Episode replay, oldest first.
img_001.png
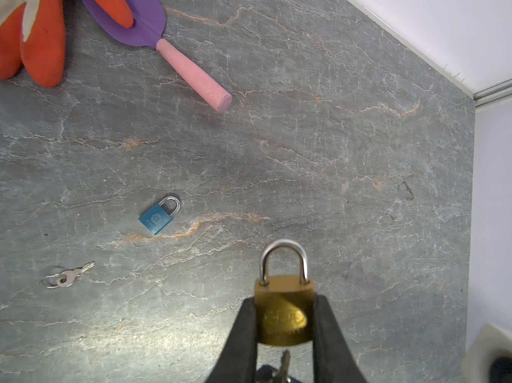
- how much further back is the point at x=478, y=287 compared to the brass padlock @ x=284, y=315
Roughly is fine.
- 353 millimeters
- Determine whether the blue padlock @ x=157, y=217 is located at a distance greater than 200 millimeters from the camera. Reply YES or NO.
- YES
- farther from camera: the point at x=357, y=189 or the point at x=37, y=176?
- the point at x=357, y=189
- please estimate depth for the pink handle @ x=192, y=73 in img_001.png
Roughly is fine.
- 262 millimeters
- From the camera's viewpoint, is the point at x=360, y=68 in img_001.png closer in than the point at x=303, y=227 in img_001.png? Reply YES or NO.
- NO
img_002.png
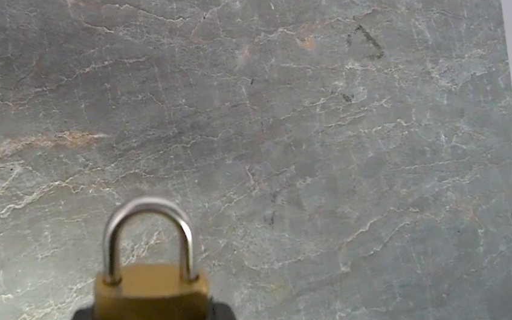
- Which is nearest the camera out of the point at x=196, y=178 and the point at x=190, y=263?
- the point at x=190, y=263
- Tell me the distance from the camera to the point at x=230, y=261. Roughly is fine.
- 352 millimeters
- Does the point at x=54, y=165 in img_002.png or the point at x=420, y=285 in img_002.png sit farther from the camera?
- the point at x=420, y=285 in img_002.png
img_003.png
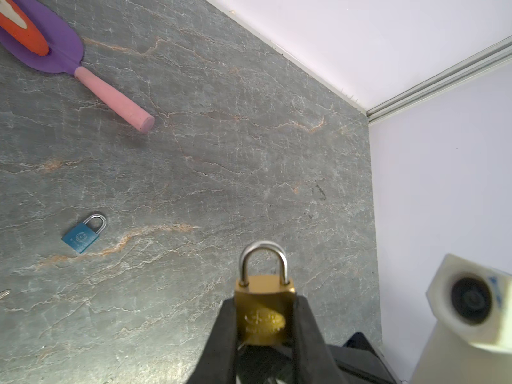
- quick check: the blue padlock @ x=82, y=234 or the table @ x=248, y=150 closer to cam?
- the blue padlock
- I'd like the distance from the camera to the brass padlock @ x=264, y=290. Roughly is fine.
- 87 millimeters
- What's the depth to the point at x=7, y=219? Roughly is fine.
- 229 millimeters
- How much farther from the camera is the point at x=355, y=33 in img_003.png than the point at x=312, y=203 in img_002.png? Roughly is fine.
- 88 millimeters
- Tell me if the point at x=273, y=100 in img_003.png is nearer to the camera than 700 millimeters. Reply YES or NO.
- YES
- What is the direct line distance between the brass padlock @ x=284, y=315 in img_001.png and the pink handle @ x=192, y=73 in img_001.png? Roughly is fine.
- 265 millimeters
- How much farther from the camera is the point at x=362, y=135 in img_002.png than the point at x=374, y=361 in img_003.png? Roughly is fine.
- 330 millimeters
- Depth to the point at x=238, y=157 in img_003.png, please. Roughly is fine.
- 395 millimeters
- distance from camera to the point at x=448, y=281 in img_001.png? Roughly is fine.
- 415 millimeters
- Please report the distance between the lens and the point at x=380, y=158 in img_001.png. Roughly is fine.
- 379 millimeters
